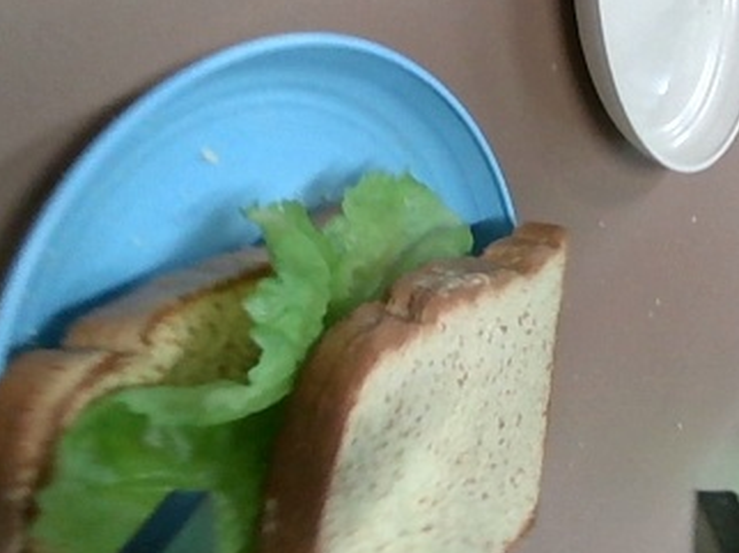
In this picture, how far from the camera is the spot at <366, 219>, in cm? Answer: 26.1
What's the camera depth reading for the spot at <187, 3>, in cm? Answer: 25.4
How far is the spot at <728, 292> away from the spot at <47, 40>, in cm? Answer: 47.1
how much farther is the spot at <728, 292> compared to the spot at <47, 40>
[cm] Answer: 34.1
Quick one: depth of the spot at <33, 3>, in cm? Answer: 22.5
